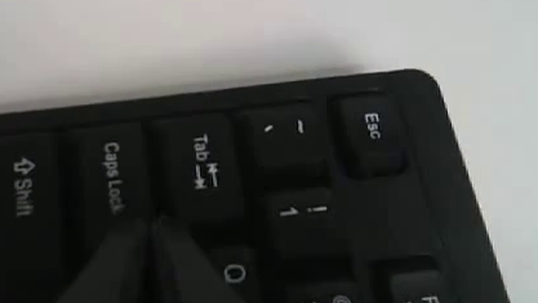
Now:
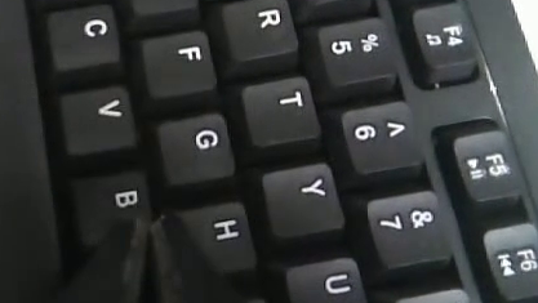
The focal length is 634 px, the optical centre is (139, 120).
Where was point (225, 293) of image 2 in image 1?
on the gripper
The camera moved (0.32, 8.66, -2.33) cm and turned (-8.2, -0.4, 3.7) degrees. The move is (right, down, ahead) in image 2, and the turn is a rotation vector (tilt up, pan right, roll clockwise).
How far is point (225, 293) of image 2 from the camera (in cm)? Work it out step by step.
Same point in image 1: it moves with the camera, so can't triangulate
Estimated depth ≈ 8.7 cm
